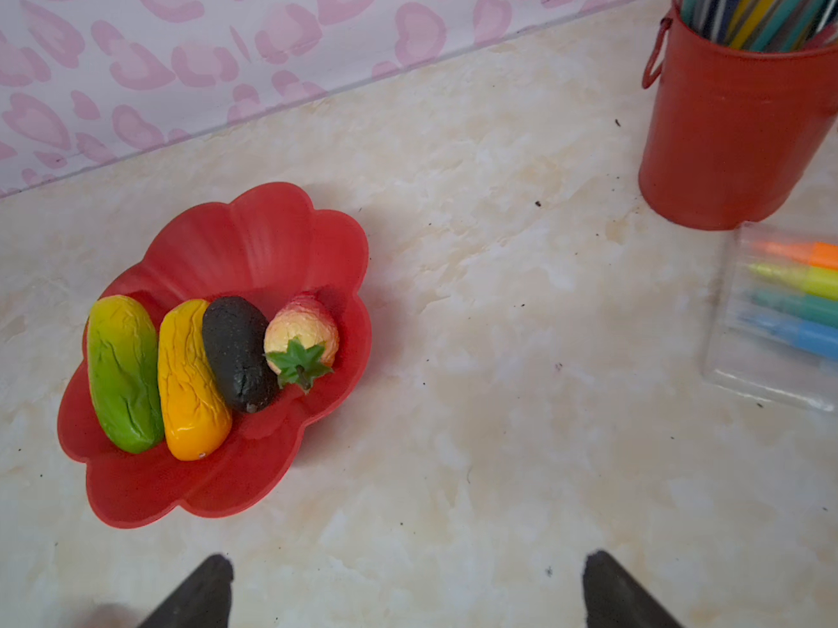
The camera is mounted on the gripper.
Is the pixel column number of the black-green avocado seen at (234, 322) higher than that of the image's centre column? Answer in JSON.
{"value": "no"}
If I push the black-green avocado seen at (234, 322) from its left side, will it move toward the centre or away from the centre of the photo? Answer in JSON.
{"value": "toward the centre"}
